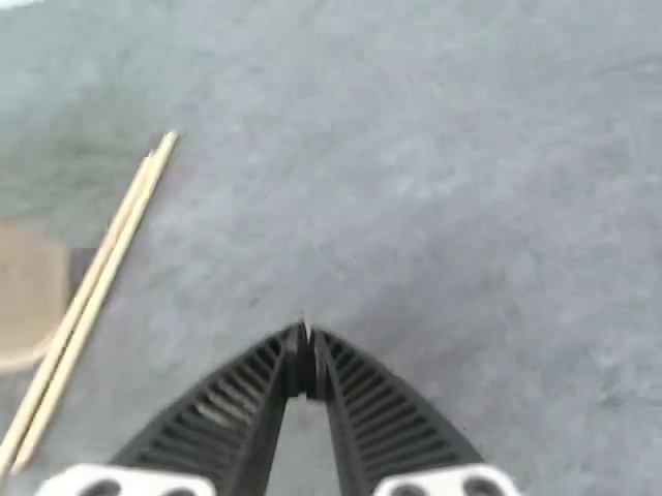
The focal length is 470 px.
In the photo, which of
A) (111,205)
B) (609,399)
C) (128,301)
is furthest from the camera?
(111,205)

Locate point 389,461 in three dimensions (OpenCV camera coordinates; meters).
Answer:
(0.009, 0.037, 0.082)

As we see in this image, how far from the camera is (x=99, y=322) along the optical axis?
230 mm

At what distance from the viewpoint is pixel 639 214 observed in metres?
0.248

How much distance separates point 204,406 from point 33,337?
7.08 inches

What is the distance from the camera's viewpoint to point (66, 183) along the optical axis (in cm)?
27.2

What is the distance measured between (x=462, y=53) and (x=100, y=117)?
0.239m

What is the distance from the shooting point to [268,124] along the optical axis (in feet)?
0.947

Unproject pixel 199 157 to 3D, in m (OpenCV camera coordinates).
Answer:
(-0.084, -0.054, 0.278)

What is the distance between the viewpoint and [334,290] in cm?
23.3

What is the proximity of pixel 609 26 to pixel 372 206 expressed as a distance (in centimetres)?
22.3

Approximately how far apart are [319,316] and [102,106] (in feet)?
0.667

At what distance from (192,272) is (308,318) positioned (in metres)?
0.066

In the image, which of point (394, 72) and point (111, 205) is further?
point (394, 72)

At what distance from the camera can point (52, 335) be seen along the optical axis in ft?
0.742

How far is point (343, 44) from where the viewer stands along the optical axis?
1.057 feet

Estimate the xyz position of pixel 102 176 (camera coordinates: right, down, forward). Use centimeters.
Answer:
(-13.9, -4.2, 27.3)

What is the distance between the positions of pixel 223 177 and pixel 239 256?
54 mm

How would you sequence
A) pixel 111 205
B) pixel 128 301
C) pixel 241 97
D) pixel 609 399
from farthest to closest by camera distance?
pixel 241 97
pixel 111 205
pixel 128 301
pixel 609 399

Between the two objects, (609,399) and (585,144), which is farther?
(585,144)

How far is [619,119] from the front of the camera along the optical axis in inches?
11.05

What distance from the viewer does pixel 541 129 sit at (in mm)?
279
